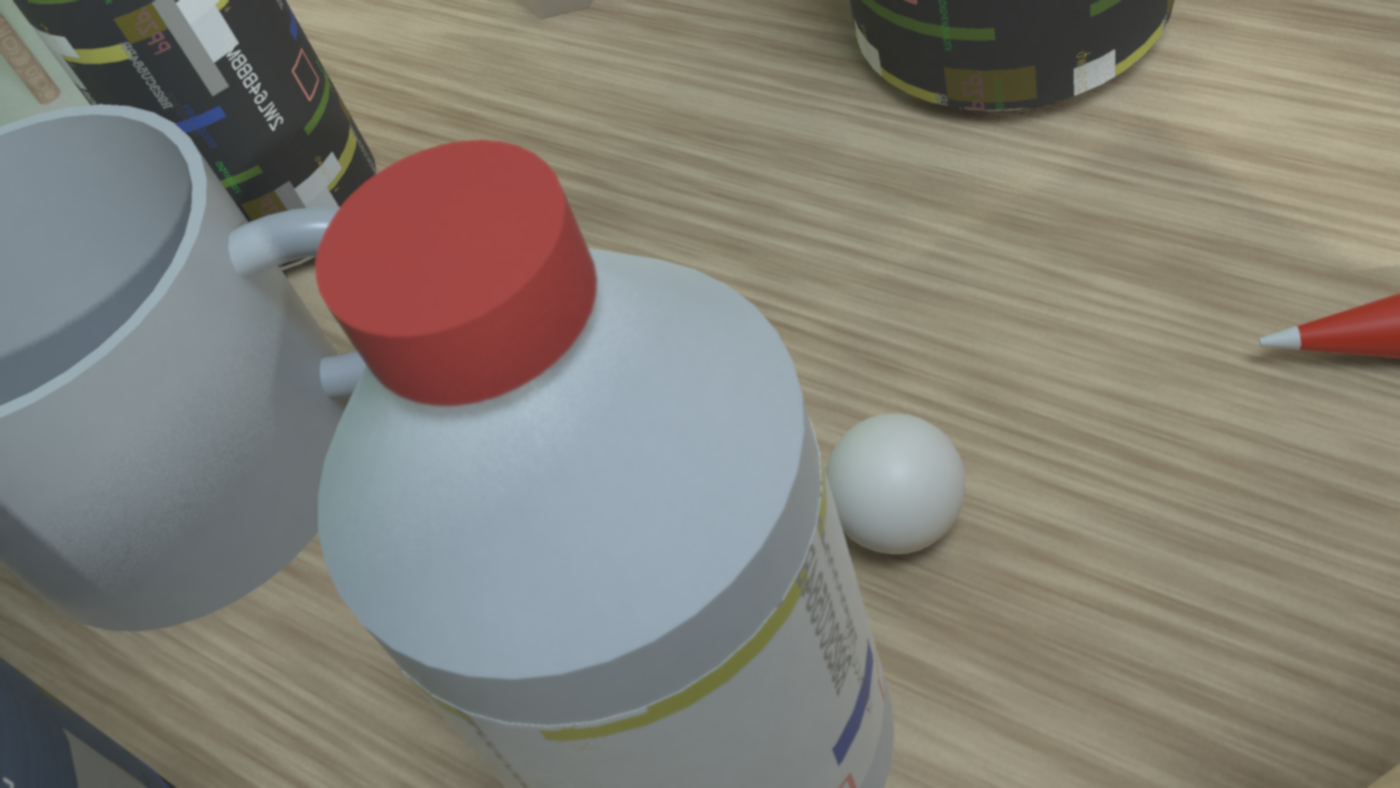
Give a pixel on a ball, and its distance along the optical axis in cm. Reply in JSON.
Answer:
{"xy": [896, 483], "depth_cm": 26.8}

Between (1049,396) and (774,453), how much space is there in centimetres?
13.5

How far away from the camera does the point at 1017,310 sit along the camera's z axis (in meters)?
0.317

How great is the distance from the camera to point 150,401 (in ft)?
0.901

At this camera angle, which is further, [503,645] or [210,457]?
[210,457]

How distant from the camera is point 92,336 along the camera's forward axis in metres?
0.357

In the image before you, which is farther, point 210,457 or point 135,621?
point 135,621

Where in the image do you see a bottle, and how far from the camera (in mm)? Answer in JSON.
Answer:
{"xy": [586, 497], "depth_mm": 171}

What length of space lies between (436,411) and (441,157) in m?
0.030

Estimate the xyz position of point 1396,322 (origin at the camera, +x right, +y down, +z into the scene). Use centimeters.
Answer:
(13.5, -1.4, 27.8)

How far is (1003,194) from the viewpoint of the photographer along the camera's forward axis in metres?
0.339

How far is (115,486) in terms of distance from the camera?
281 millimetres

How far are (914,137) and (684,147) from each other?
0.060 meters

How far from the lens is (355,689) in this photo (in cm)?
29.8

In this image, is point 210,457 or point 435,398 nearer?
point 435,398

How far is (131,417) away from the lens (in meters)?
0.274

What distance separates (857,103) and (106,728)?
0.231 m

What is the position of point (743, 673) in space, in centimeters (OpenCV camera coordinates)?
(0.6, 3.8, 19.3)

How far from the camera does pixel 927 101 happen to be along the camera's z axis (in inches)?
14.29
